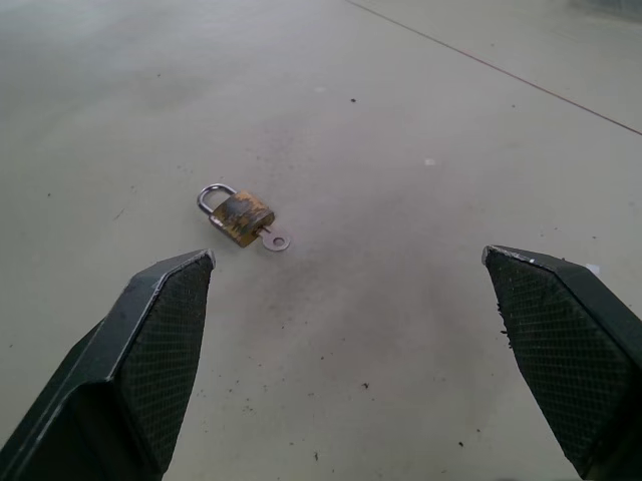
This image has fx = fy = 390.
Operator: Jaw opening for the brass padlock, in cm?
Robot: About 2.5 centimeters across.
